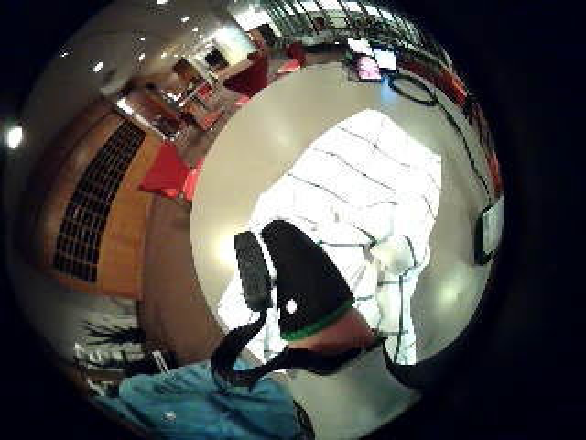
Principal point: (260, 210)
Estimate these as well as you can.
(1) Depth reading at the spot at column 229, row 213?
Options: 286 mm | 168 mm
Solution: 286 mm
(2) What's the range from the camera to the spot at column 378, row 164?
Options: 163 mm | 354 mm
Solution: 163 mm
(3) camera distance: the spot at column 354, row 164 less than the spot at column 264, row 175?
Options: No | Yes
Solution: Yes
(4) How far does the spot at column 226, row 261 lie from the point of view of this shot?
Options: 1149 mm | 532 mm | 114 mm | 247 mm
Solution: 247 mm
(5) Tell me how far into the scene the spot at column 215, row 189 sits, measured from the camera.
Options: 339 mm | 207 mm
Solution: 339 mm
